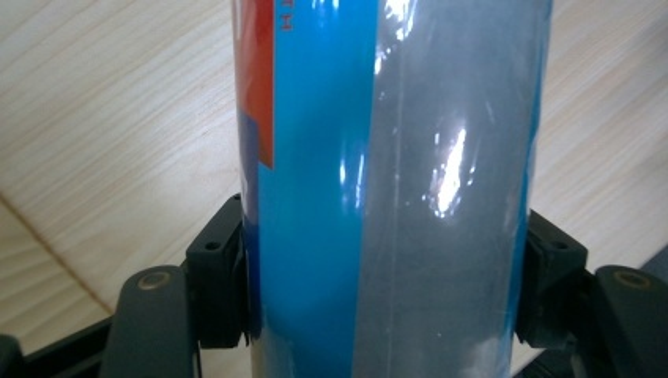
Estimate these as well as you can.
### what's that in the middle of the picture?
it's a shiny, plastic-wrapped package.

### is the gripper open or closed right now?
partly open, around an object

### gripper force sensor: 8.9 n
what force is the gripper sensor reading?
the gripper force sensor reads 8.9 n.

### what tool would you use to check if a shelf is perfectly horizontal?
a spirit level

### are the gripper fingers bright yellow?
no, the gripper fingers are black.

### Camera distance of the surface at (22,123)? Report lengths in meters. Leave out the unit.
0.186

